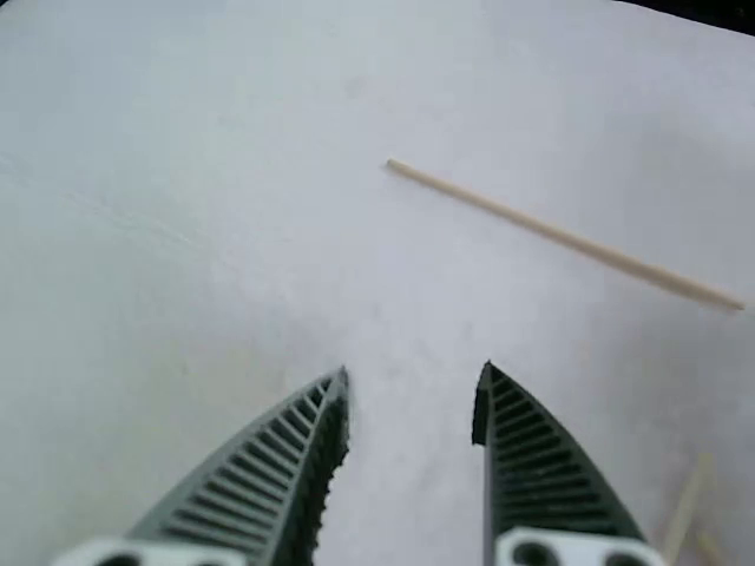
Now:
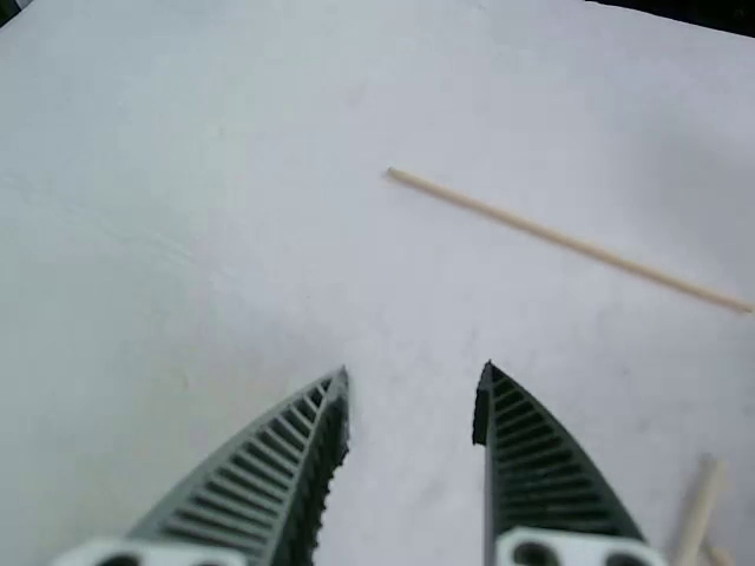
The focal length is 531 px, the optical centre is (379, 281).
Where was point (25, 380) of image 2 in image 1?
[23, 365]
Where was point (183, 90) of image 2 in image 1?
[182, 77]
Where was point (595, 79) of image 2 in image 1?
[593, 75]
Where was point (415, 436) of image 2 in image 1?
[409, 426]
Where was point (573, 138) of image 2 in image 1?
[571, 134]
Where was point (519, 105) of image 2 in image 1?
[518, 100]
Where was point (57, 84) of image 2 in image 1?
[55, 69]
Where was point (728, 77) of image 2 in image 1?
[725, 76]
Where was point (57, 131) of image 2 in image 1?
[55, 116]
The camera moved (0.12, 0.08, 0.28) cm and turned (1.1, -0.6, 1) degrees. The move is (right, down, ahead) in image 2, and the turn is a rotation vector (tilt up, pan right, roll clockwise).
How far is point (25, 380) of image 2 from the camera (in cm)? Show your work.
Same point in image 1: (23, 365)
Lens distortion: small
Without the rotation = (23, 365) rotated by (-1.1, 0.6, -1) degrees = (31, 381)
Parallax in x = 31 − 25 = 6 px, too small to triangulate
Estimated depth ≈ 24.6 cm
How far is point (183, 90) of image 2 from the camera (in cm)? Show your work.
Same point in image 1: (182, 77)
Lens distortion: small
Without the rotation = (182, 77) rotated by (-1.1, 0.6, -1) degrees = (186, 93)
Parallax in x = 186 − 183 = 3 px, too small to triangulate
Estimated depth ≈ 34.3 cm
